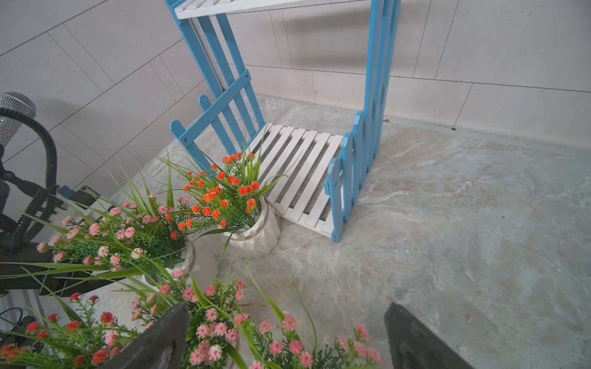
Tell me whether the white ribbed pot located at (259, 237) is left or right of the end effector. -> left
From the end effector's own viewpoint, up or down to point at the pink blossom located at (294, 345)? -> down
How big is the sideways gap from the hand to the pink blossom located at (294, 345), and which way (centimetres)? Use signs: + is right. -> 0.5
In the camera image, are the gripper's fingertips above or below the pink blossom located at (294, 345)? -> Above.
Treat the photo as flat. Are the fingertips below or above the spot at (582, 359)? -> Above.
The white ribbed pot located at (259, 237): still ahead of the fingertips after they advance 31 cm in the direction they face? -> Nope.
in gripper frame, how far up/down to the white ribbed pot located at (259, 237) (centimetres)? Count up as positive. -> -11.4
